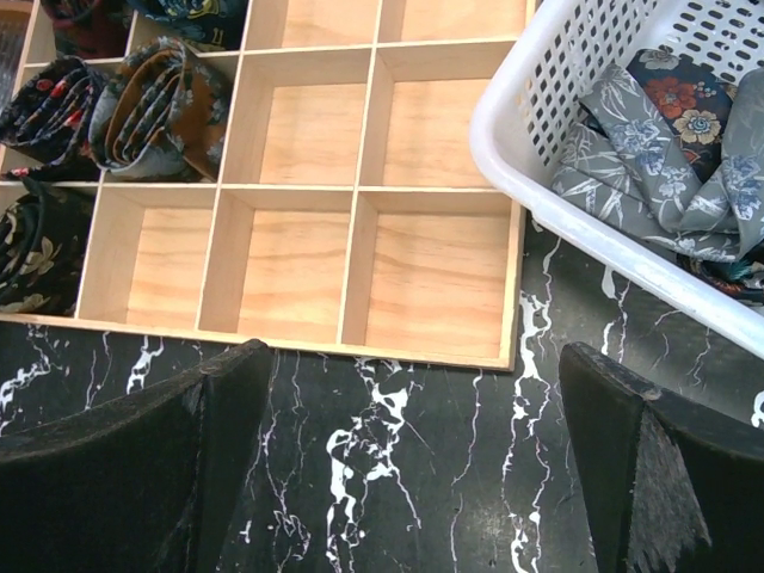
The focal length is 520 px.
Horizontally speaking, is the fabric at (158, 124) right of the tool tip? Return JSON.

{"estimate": false}

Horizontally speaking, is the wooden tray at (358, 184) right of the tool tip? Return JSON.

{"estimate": false}

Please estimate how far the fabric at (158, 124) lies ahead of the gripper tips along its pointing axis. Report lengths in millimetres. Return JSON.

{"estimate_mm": 273}

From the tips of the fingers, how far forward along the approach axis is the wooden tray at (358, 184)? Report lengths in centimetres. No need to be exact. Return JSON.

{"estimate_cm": 21}

